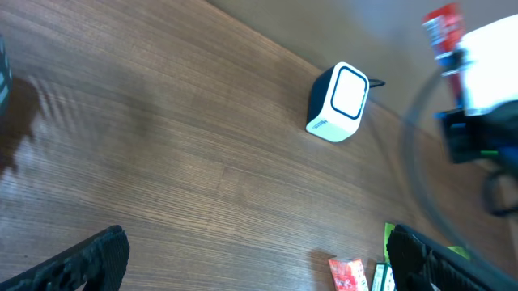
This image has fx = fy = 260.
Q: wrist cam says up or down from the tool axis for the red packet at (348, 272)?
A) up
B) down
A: B) down
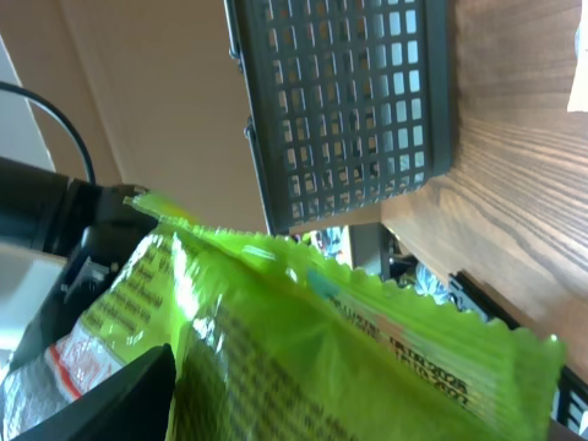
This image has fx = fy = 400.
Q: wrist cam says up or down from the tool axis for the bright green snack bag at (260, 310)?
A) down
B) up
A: B) up
